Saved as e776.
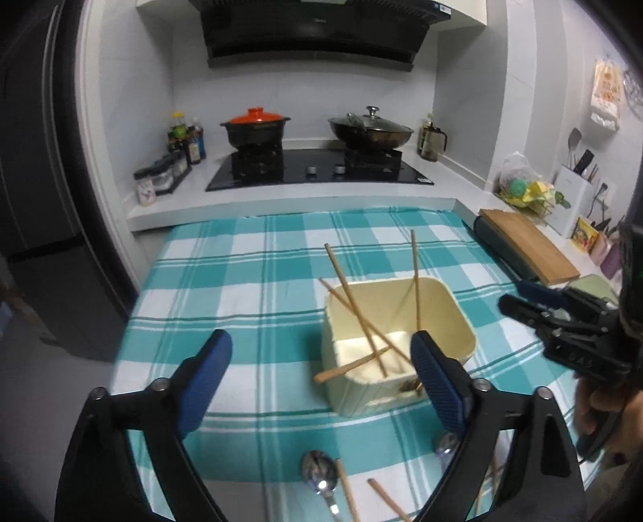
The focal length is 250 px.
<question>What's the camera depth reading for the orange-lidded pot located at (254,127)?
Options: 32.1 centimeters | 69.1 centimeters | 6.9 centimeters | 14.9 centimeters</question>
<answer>69.1 centimeters</answer>
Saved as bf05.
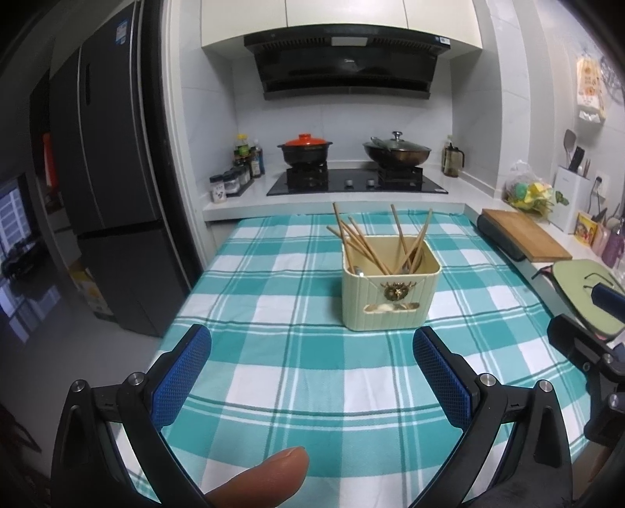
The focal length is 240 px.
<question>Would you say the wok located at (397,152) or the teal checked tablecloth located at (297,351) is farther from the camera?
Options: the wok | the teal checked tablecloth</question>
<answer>the wok</answer>
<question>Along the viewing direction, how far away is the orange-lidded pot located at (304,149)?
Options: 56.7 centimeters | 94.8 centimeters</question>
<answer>94.8 centimeters</answer>
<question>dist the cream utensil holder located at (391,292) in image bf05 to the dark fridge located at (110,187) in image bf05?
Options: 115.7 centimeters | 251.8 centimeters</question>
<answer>115.7 centimeters</answer>
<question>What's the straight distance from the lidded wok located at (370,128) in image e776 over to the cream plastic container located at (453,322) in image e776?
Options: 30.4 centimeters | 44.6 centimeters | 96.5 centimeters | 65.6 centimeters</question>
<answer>65.6 centimeters</answer>
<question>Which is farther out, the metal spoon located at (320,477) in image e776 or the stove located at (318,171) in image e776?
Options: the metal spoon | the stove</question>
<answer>the stove</answer>
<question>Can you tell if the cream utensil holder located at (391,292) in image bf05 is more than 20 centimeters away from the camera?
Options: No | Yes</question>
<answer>Yes</answer>
